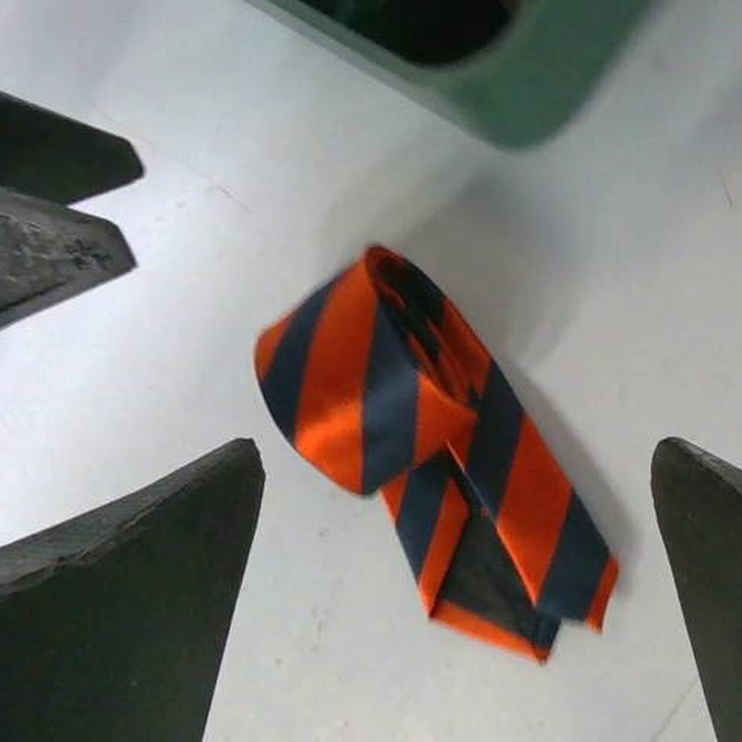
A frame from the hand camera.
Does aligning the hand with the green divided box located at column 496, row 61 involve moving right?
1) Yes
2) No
1
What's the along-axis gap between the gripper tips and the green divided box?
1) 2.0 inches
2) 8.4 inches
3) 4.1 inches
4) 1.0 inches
3
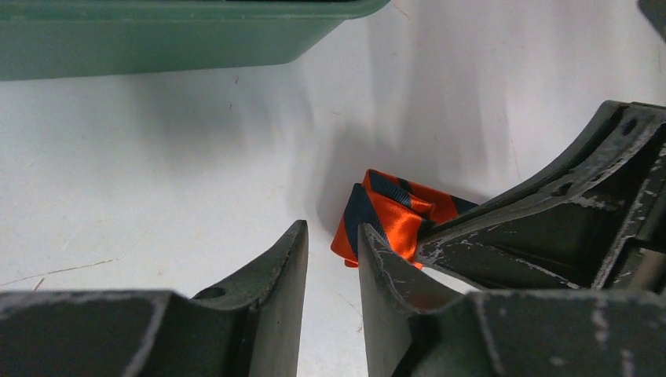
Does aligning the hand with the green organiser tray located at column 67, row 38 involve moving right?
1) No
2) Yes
1
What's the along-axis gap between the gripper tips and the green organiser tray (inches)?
0.6 inches.
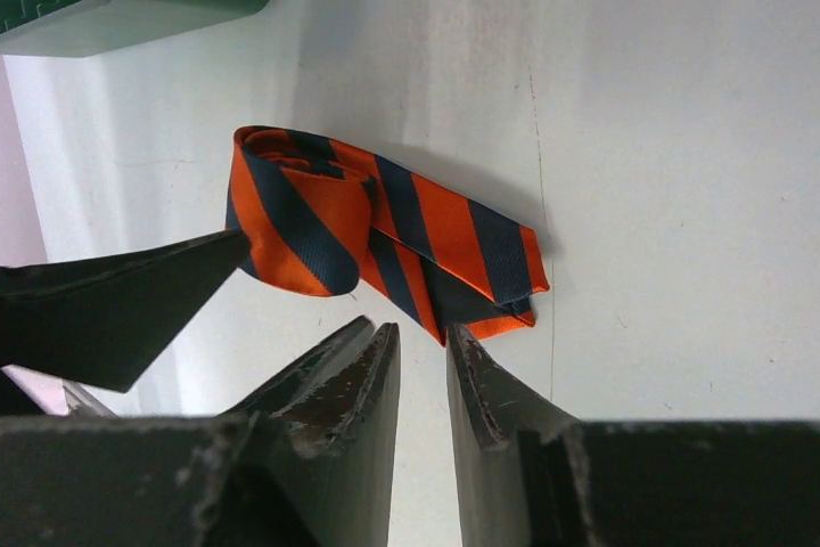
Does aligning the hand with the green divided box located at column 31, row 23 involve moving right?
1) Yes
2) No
2
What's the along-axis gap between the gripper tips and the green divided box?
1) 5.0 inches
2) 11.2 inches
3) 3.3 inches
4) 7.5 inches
4
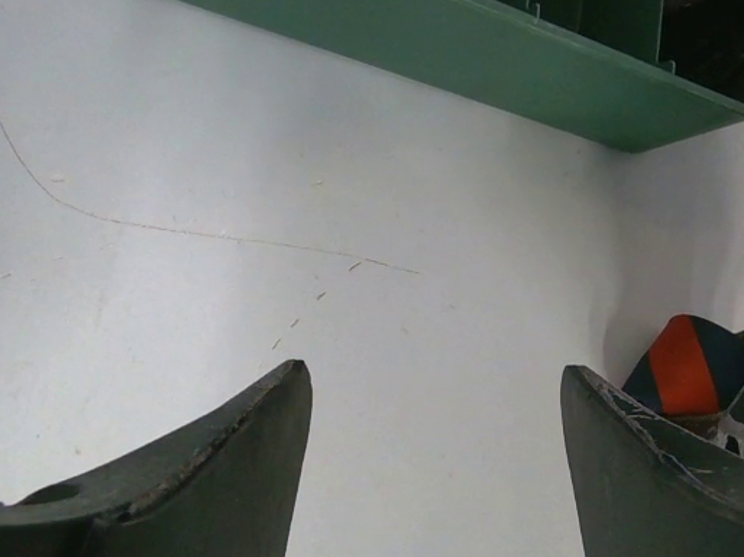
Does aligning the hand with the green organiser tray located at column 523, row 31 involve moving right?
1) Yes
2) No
1
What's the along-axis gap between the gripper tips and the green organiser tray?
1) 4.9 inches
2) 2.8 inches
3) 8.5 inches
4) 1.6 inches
1
